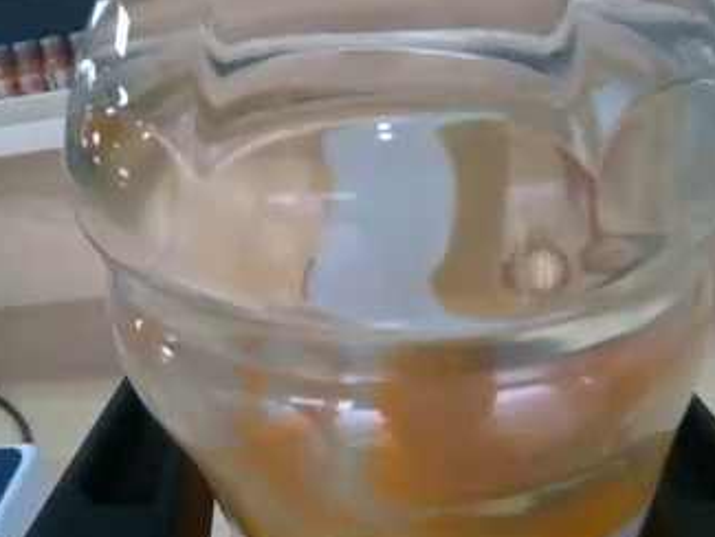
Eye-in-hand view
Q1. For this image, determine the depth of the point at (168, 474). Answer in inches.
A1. 3.3 inches

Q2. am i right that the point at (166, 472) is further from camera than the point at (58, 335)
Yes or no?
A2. no

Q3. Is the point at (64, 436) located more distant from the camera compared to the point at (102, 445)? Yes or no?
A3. yes

